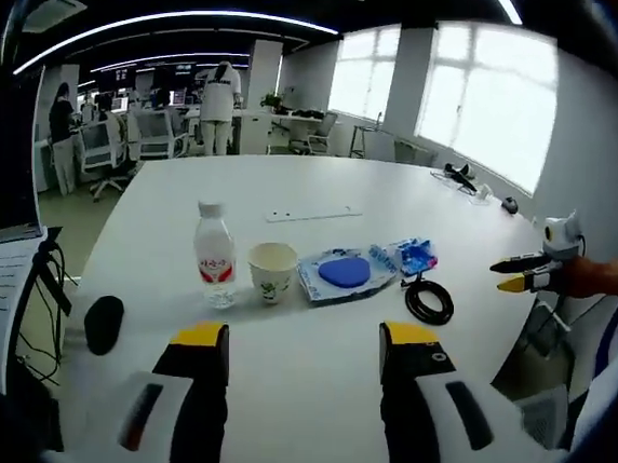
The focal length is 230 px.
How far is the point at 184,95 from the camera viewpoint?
7.585 feet

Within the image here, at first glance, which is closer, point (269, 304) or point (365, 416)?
point (365, 416)

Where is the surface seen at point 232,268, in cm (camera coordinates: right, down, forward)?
(-10.2, 5.0, 29.2)

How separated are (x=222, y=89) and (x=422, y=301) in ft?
8.91

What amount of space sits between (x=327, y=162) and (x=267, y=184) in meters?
0.47

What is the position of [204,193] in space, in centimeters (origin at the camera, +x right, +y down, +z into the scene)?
(-31.5, -11.3, 63.2)

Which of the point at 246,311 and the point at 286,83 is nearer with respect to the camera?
the point at 246,311

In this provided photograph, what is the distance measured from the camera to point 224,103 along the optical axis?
2202 mm

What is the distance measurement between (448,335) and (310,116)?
368.9 cm

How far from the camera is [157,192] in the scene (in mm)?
597

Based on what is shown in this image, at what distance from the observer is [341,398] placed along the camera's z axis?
233 millimetres

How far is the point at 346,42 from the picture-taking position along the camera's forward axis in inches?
135.70

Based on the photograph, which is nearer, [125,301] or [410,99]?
[125,301]

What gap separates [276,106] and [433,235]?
3.42 m

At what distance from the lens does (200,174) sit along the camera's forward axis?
0.76 meters

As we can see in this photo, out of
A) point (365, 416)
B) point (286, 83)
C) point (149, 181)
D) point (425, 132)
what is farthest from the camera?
point (286, 83)

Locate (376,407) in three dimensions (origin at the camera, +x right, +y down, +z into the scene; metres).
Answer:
(0.088, 0.229, 0.221)

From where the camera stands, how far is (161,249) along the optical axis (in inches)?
15.86

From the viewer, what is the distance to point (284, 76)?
18.559 ft

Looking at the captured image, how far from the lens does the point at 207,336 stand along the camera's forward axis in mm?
93

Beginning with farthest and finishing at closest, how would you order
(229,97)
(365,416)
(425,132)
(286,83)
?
(286,83) > (425,132) > (229,97) > (365,416)

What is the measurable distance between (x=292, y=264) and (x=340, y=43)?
5175 mm

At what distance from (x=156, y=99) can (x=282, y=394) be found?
122.64 inches
